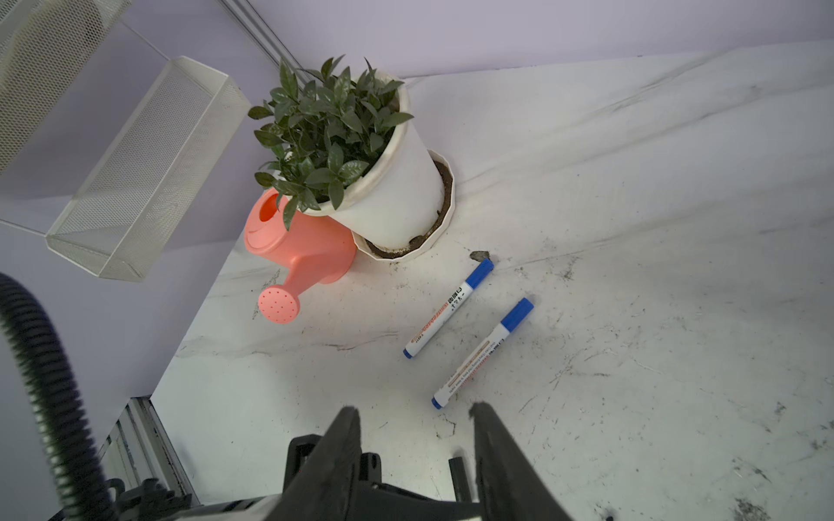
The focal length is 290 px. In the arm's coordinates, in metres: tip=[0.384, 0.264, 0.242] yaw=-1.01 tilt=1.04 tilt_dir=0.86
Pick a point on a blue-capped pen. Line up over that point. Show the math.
Blue-capped pen: at (444, 311)
Spot straight below the gripper: (523, 426)
Gap right in the picture ≈ -0.062 m
Gap up in the picture ≈ 0.104 m
Picture right, in the arm's axes = (cos(yaw), sin(yaw)) = (cos(-1.01), sin(-1.01)) = (0.532, -0.847)
Picture up, in the arm's axes = (-sin(yaw), cos(yaw)) = (0.847, 0.532)
Move = gap right * picture right + gap up * picture up = -0.062 * (0.532, -0.847) + 0.104 * (0.847, 0.532) = (0.055, 0.108) m
Target = tip + move = (0.384, 0.264) + (0.055, 0.108) = (0.439, 0.372) m
Length of the move = sqrt(0.055^2 + 0.108^2) = 0.121 m
Lined up before moving (within 0.02 m)? 0.121 >= 0.02, so no
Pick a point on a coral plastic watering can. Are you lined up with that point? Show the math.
Coral plastic watering can: at (302, 253)
Spot straight below the gripper: (523, 426)
Gap right in the picture ≈ -0.221 m
Gap up in the picture ≈ 0.177 m
Picture right, in the arm's axes = (cos(yaw), sin(yaw)) = (cos(-1.01), sin(-1.01)) = (0.532, -0.847)
Picture up, in the arm's axes = (-sin(yaw), cos(yaw)) = (0.847, 0.532)
Move = gap right * picture right + gap up * picture up = -0.221 * (0.532, -0.847) + 0.177 * (0.847, 0.532) = (0.032, 0.281) m
Target = tip + move = (0.384, 0.264) + (0.032, 0.281) = (0.416, 0.545) m
Length of the move = sqrt(0.032^2 + 0.281^2) = 0.283 m
Lined up (within 0.02 m)? 0.283 >= 0.02, so no
